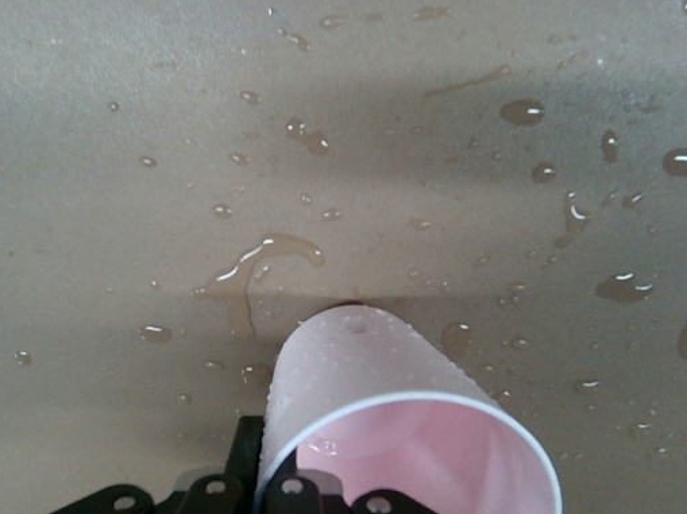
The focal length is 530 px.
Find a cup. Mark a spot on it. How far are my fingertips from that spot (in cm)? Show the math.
Where the fingertips would meet: at (267, 468), depth ≈ 16.4 cm
Cup: at (437, 443), depth ≈ 18.8 cm
Ahead = object depth - fingertip depth = 18.8 - 16.4 = 2.4 cm
Right of the fingertips ≈ 6.0 cm
Down from the fingertips ≈ 0.0 cm
Distance = √(ahead² + right² + down²) = √(2.4² + 6.0² + 0.0²) = 6.5 cm
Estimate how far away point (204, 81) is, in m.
0.18
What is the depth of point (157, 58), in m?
0.17
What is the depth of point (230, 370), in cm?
21.1
